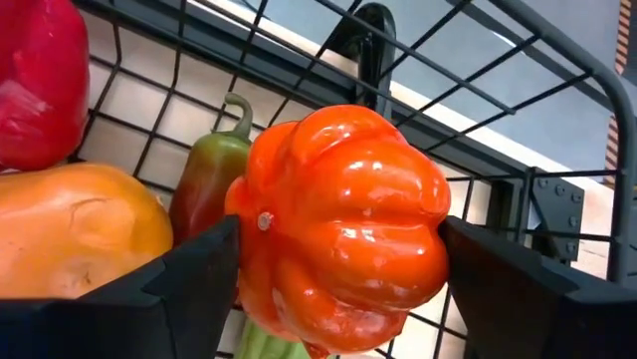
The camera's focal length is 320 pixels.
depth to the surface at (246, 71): 18 cm
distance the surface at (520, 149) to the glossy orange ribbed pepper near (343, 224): 24 cm
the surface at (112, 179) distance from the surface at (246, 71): 9 cm
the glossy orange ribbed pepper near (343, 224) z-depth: 9 cm
